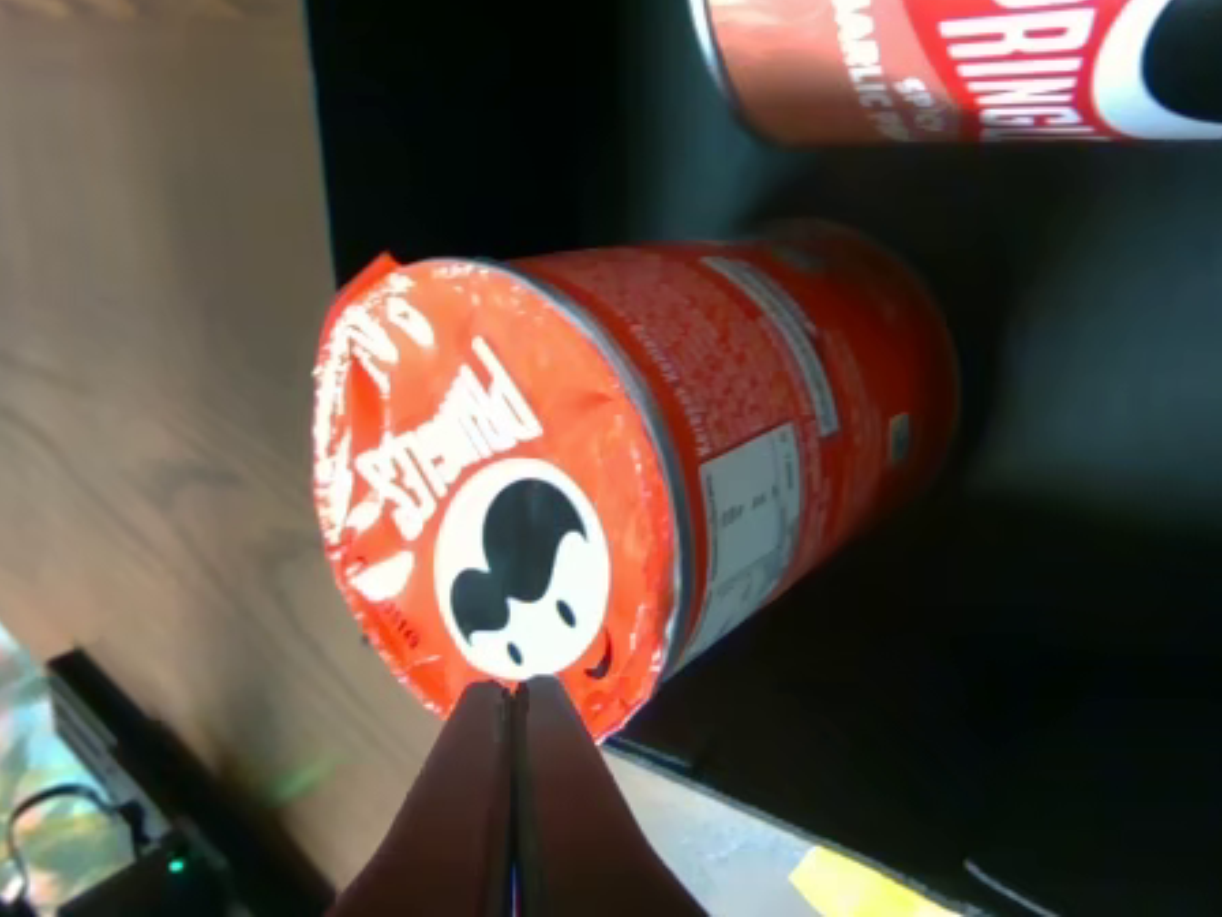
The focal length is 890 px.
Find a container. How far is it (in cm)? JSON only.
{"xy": [628, 421], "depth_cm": 10.4}
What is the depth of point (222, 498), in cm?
39.1
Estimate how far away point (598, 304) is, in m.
0.109
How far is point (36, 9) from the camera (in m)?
0.406
